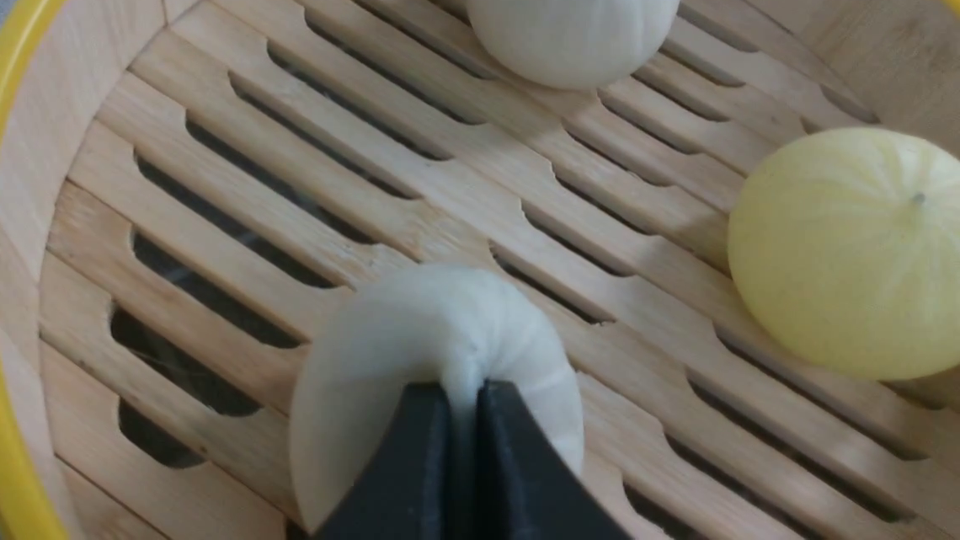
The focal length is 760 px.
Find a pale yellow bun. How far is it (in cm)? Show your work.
Location: (850, 250)
Edges: (843, 127), (843, 373)
Apparent size = 373 - 127 = 246 px
True size: about 5.6 cm
Depth = focal length * true size / apparent size = 760 * 5.6 / 246 = 17.3 cm
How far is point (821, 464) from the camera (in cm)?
17.0
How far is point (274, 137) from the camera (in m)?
0.181
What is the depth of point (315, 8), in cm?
20.0
